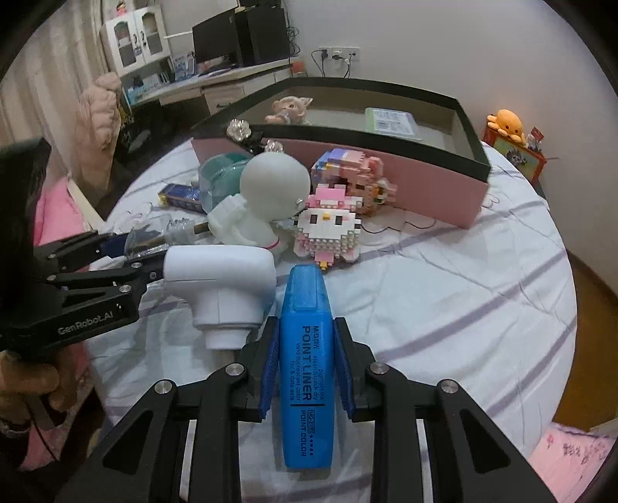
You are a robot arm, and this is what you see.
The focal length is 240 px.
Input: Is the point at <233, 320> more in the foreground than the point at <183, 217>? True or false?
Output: true
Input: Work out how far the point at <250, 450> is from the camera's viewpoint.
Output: ~90 mm
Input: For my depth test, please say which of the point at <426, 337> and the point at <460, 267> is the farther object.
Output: the point at <460, 267>
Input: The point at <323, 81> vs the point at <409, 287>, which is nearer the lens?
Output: the point at <409, 287>
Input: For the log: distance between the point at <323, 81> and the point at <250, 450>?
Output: ~444 mm
